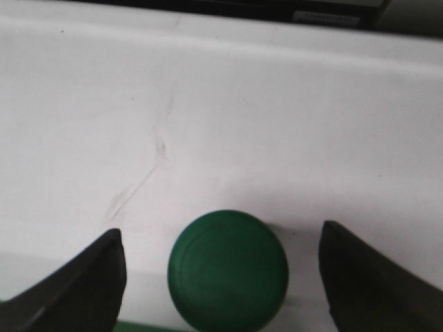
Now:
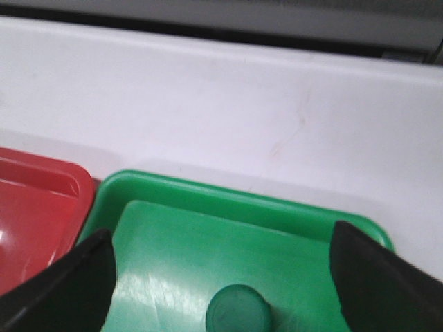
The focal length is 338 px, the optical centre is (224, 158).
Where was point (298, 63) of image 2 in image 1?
[156, 34]
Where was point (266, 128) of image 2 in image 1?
[101, 167]
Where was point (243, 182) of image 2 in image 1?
hidden
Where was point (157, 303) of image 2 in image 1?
out of view
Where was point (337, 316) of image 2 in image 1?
out of view
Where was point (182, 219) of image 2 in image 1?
out of view
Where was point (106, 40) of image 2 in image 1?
out of view
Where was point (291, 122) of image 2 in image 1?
[142, 152]
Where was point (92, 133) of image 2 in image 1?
out of view
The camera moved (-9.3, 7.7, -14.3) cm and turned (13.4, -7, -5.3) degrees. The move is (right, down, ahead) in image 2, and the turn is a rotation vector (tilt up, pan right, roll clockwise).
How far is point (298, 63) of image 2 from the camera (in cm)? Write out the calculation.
Same point in image 1: (156, 34)
Lens distortion: small
Corrected for the turn = (156, 34) rotated by (-13.4, 7, 5.3) degrees = (208, 116)
Disparity in x = 208 - 298 = -90 px
Pixels from centre = 208 - 224 = -16 px
Depth = (focal length * move right - pixels from centre * move ahead) / disparity = (338 * (-9.3) - (-16) * (-14.3)) / (-90) = (-3143.4 - 228.8) / (-90) = -3372.2 / (-90) = 37.5 cm
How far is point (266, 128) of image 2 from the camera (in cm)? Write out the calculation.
Same point in image 1: (101, 167)
Lens distortion: small
Corrected for the turn = (101, 167) rotated by (-13.4, 7, 5.3) degrees = (139, 237)
Disparity in x = 139 - 266 = -127 px
Pixels from centre = 139 - 224 = -85 px
Depth = (focal length * move right - pixels from centre * move ahead) / disparity = (338 * (-9.3) - (-85) * (-14.3)) / (-127) = (-3143.4 - 1215.5) / (-127) = -4358.9 / (-127) = 34.3 cm
